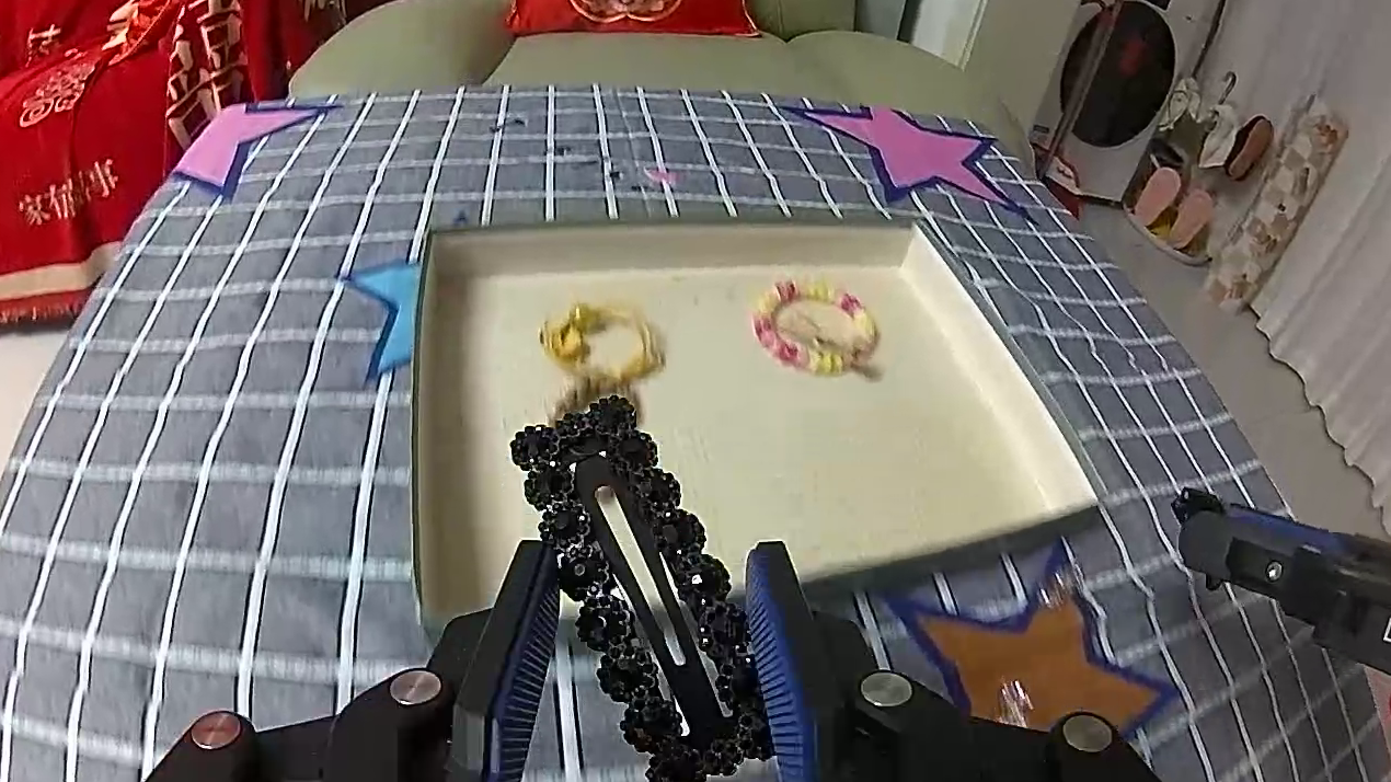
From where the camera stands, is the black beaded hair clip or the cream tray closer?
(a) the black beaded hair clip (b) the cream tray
(a) the black beaded hair clip
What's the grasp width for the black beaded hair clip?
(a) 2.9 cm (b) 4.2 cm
(a) 2.9 cm
